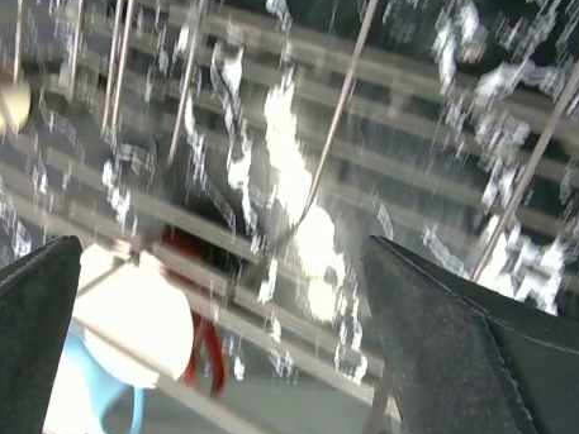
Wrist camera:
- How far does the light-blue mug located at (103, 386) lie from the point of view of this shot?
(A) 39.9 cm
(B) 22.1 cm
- (A) 39.9 cm
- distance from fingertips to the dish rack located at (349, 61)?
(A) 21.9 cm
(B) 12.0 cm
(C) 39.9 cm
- (A) 21.9 cm
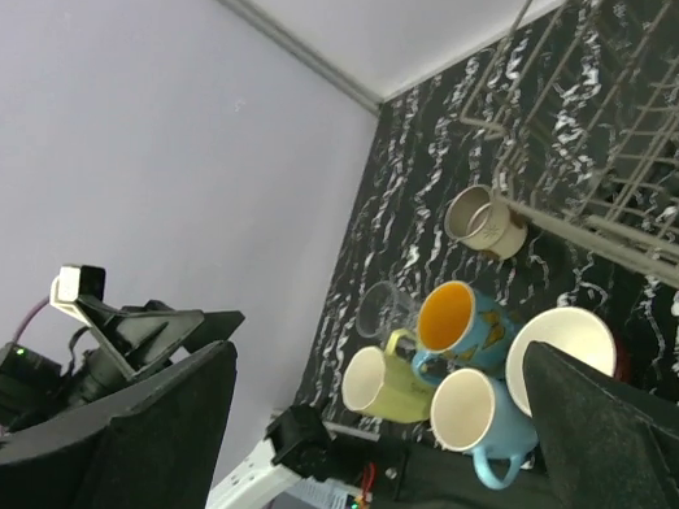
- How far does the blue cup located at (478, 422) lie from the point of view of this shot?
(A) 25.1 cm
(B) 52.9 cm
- (B) 52.9 cm
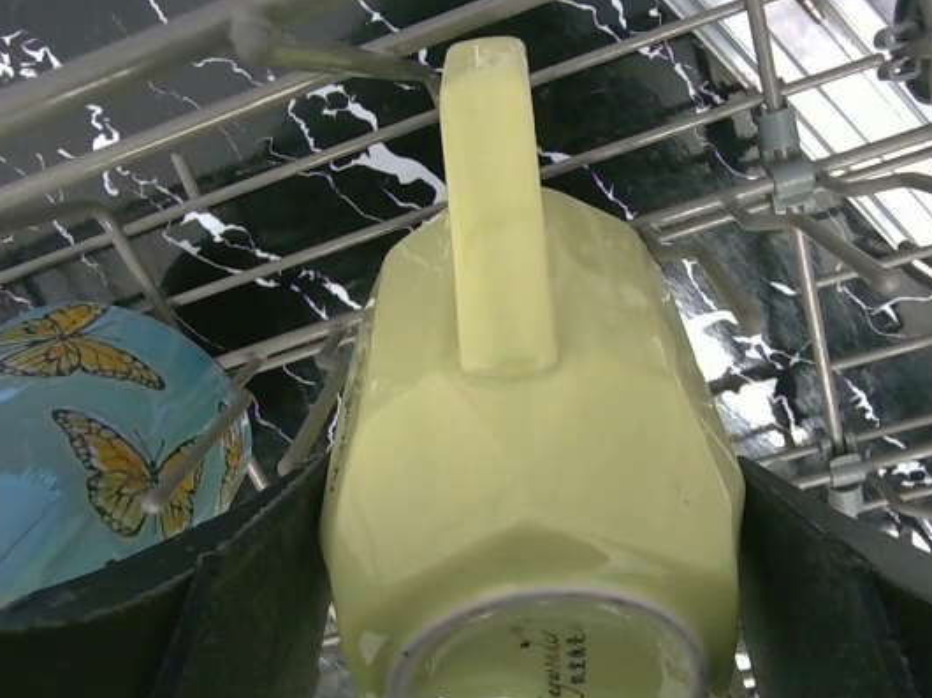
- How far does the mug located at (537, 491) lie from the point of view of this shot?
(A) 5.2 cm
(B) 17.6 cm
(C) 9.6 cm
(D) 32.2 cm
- (C) 9.6 cm
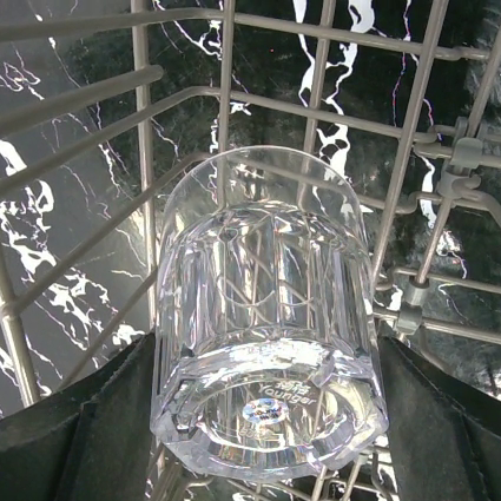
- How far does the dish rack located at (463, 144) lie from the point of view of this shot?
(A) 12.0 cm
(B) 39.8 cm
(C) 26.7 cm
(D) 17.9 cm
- (D) 17.9 cm
